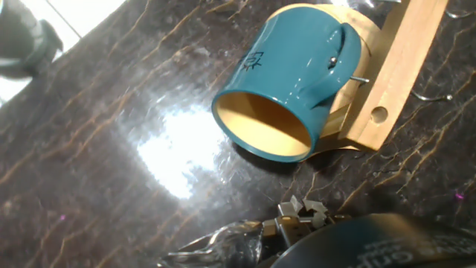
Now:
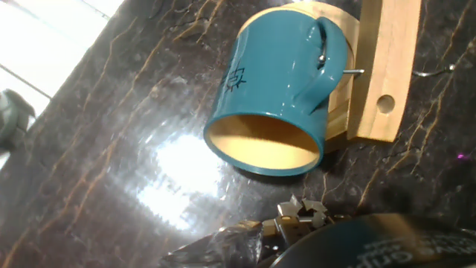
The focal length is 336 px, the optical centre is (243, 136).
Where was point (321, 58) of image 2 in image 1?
[333, 59]
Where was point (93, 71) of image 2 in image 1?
[125, 22]
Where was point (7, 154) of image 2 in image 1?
[29, 79]
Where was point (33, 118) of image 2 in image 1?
[60, 52]
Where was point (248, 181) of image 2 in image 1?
[243, 161]
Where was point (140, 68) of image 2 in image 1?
[170, 30]
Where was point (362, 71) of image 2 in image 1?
[367, 81]
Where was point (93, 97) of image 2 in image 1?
[120, 46]
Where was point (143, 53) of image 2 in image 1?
[176, 18]
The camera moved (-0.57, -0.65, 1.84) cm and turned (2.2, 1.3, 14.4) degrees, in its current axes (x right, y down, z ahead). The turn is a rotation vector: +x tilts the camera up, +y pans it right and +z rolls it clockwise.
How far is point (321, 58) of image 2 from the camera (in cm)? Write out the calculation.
Match in image 1: (333, 59)
Lens distortion: small
With the camera's turn undone = (333, 59) rotated by (-2.2, -1.3, -14.4) degrees = (304, 54)
Disparity in x = 304 - 321 = -17 px
Pixels from centre = 304 - 243 = 61 px
Depth = (focal length * move right - pixels from centre * move ahead) / disparity = (336 * (-0.57) - 61 * 1.84) / (-17) = (-191.52 - 112.24) / (-17) = -303.76 / (-17) = 17.9 cm
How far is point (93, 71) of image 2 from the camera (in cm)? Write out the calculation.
Match in image 1: (125, 22)
Lens distortion: small
With the camera's turn undone = (125, 22) rotated by (-2.2, -1.3, -14.4) degrees = (95, 69)
Disparity in x = 95 - 93 = 2 px, too small to triangulate
Depth ≈ 39.2 cm
